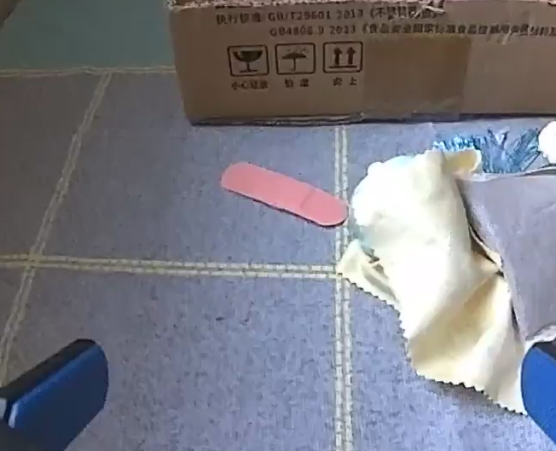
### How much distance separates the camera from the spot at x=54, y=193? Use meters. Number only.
0.324

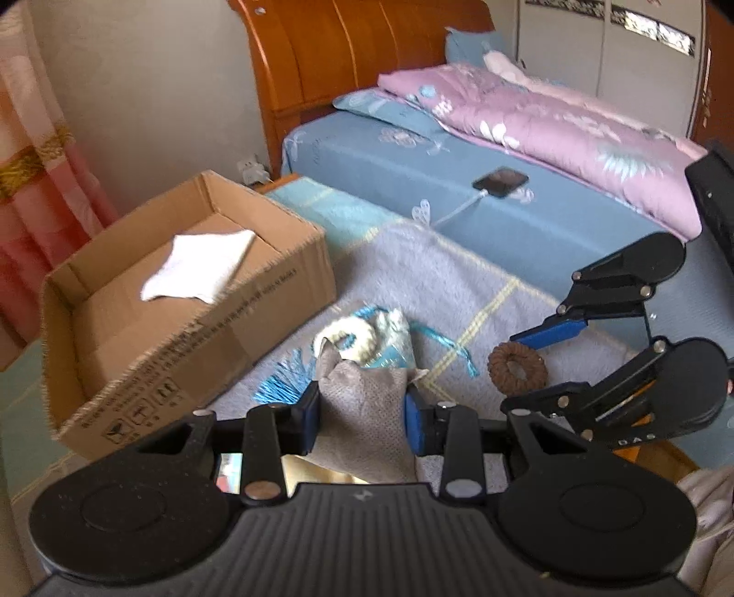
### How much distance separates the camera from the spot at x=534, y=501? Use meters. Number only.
0.053

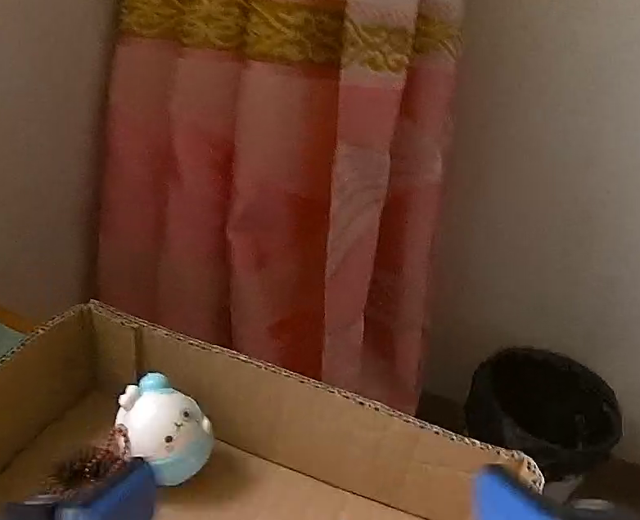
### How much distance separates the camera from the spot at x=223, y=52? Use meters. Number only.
0.538

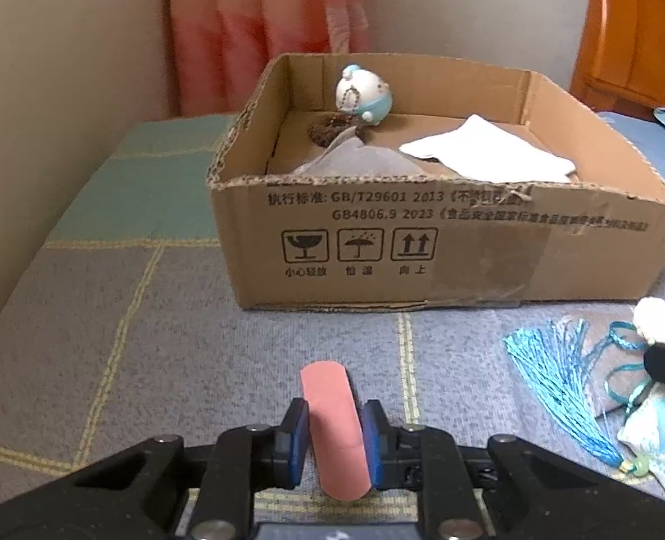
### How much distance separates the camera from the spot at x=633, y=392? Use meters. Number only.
0.159

